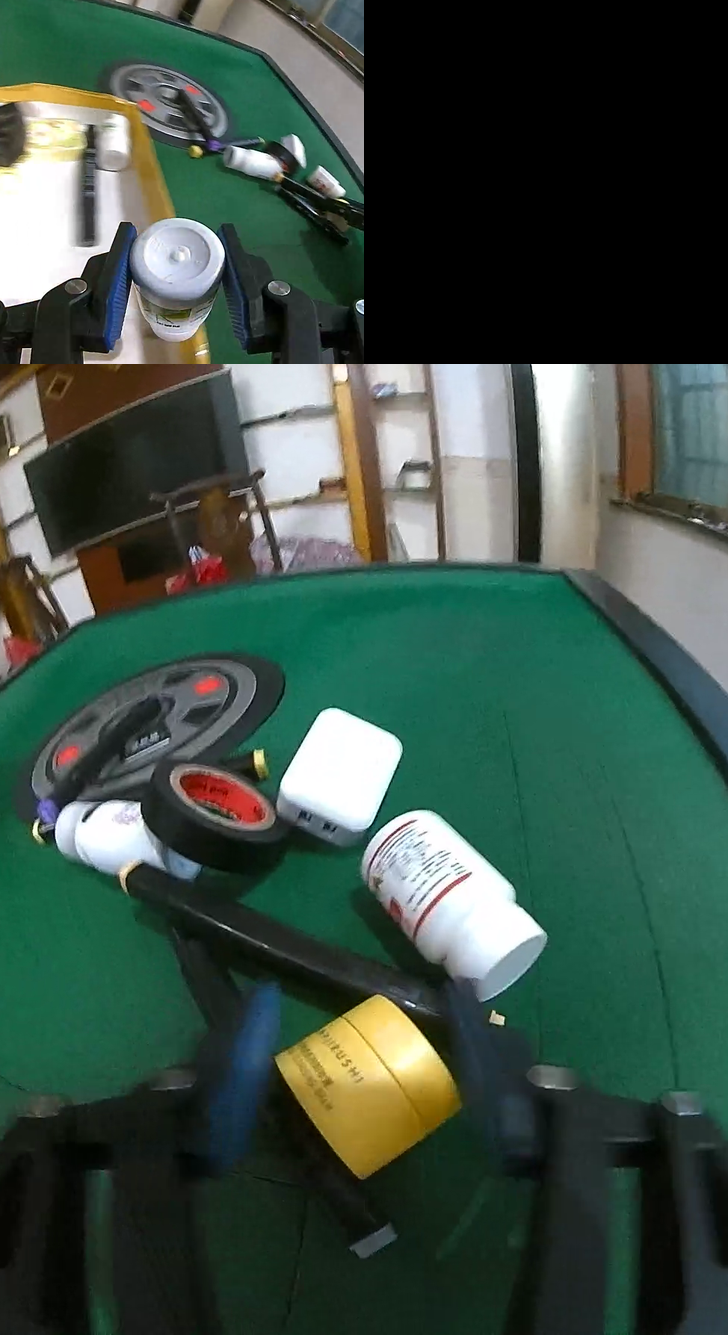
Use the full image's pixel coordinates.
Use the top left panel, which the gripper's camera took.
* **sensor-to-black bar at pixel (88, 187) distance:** 0.255 m
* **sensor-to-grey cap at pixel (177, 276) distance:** 0.093 m
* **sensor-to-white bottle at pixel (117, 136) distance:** 0.296 m
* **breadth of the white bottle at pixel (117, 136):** 0.036 m
